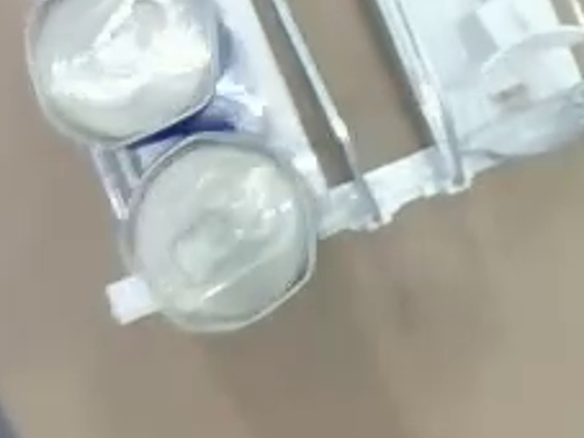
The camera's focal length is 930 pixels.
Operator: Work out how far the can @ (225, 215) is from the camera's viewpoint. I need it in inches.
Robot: 9.5 in.
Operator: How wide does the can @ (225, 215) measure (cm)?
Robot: 5.0 cm.
